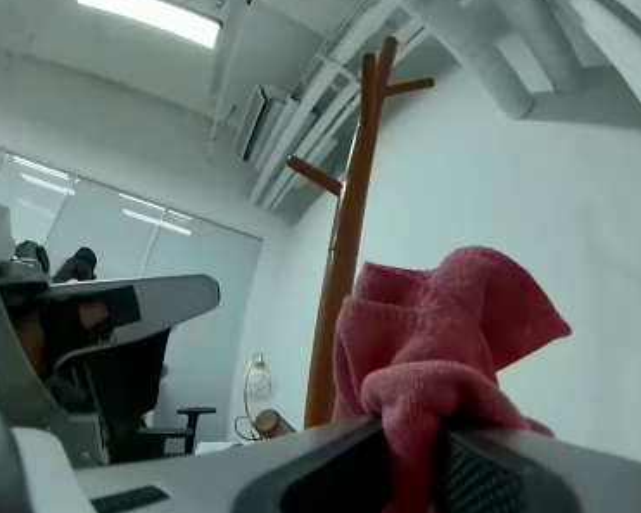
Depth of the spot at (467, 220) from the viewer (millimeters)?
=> Roughly 700 millimeters
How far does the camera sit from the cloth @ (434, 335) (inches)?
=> Roughly 3.6 inches
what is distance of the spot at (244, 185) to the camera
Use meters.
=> Roughly 2.152 meters
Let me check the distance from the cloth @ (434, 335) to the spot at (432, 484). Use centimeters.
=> Roughly 6.0 centimeters
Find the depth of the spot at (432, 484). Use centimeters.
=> Roughly 7.0 centimeters
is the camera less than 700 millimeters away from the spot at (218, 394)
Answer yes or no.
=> No
